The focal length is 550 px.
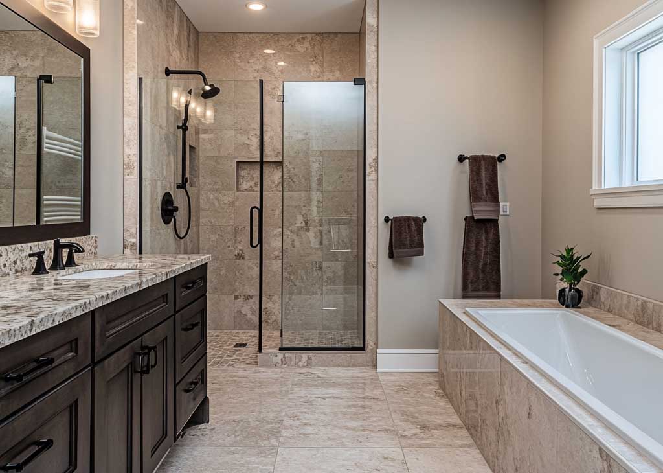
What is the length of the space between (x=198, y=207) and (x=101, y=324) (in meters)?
3.27

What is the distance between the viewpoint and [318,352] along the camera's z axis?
386cm

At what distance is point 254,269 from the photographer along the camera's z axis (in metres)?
5.02

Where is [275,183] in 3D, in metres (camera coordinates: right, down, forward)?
(-0.49, -0.46, 4.80)

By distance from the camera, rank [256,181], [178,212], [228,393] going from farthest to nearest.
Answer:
[256,181] > [178,212] > [228,393]

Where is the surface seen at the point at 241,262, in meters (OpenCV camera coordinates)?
(-0.81, 0.23, 5.02)

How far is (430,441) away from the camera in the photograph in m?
2.62

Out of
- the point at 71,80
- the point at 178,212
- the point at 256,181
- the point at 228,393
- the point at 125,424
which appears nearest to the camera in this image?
the point at 125,424

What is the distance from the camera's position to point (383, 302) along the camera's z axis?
3816 millimetres

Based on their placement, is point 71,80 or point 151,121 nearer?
point 71,80

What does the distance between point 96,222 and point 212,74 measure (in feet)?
7.91

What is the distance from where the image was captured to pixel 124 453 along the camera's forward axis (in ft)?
5.76

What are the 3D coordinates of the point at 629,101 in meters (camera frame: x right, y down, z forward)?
(1.59, -0.72, 2.96)

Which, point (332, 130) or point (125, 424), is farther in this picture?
point (332, 130)

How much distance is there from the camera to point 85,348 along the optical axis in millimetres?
1482

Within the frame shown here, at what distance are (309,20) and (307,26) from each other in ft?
0.59

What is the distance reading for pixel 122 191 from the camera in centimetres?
346

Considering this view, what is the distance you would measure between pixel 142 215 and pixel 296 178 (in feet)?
3.41

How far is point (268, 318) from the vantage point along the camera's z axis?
13.0ft

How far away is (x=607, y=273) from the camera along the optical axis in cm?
300

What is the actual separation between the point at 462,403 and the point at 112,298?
75.9 inches

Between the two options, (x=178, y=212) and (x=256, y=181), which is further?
(x=256, y=181)

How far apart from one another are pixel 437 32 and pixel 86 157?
2416mm
